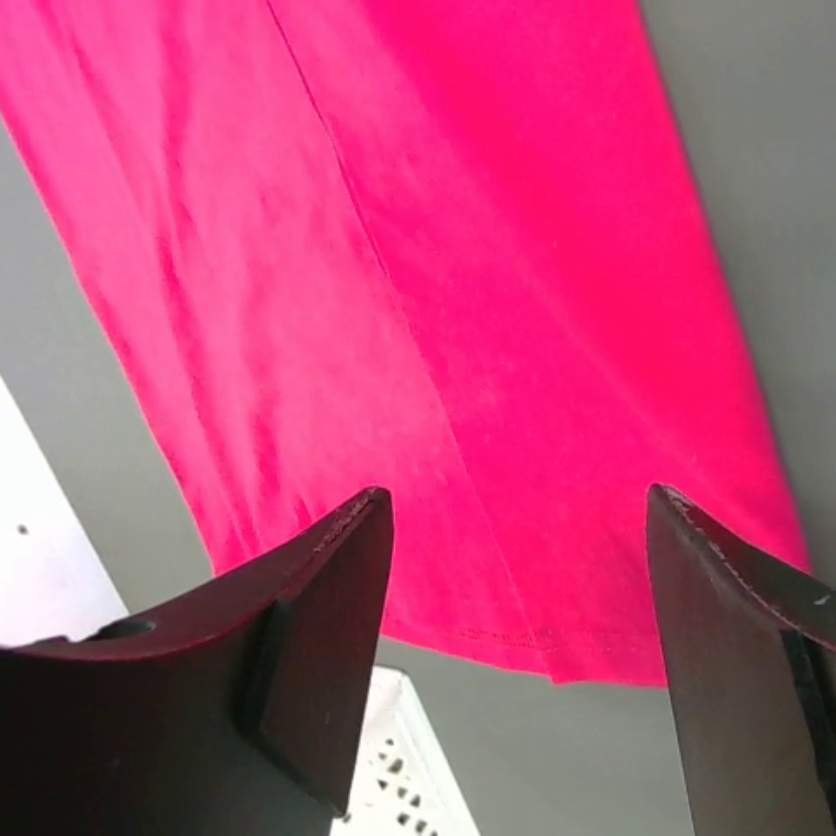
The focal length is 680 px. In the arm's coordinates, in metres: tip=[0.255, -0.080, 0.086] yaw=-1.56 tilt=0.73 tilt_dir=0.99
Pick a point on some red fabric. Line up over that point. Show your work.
Red fabric: at (389, 244)
Going straight down, the gripper lands at: (656, 397)
Error right in the image: about -0.099 m
Error up in the image: about 0.031 m
Image right, in the arm's axes = (cos(yaw), sin(yaw)) = (cos(-1.56), sin(-1.56)) = (0.011, -1.000)
Image up, in the arm's axes = (-sin(yaw), cos(yaw)) = (1.000, 0.011)
Move = error right * image right + error up * image up = -0.099 * (0.011, -1.000) + 0.031 * (1.000, 0.011) = (0.030, 0.099) m
Goal = tip + move = (0.255, -0.080) + (0.030, 0.099) = (0.285, 0.019) m
Distance to move = sqrt(0.030^2 + 0.099^2) = 0.103 m
Already lined up (within 0.02 m)? 0.103 >= 0.02, so no
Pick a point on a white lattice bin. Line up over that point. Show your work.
White lattice bin: at (404, 784)
Going straight down, the gripper lands at: (656, 397)
Error right in the image: about -0.102 m
Error up in the image: about -0.235 m
Image right, in the arm's axes = (cos(yaw), sin(yaw)) = (cos(-1.56), sin(-1.56)) = (0.011, -1.000)
Image up, in the arm's axes = (-sin(yaw), cos(yaw)) = (1.000, 0.011)
Move = error right * image right + error up * image up = -0.102 * (0.011, -1.000) + (-0.235) * (1.000, 0.011) = (-0.236, 0.099) m
Goal = tip + move = (0.255, -0.080) + (-0.236, 0.099) = (0.019, 0.019) m
Distance to move = sqrt((-0.236)^2 + 0.099^2) = 0.256 m
Already lined up (within 0.02 m)? 0.256 >= 0.02, so no
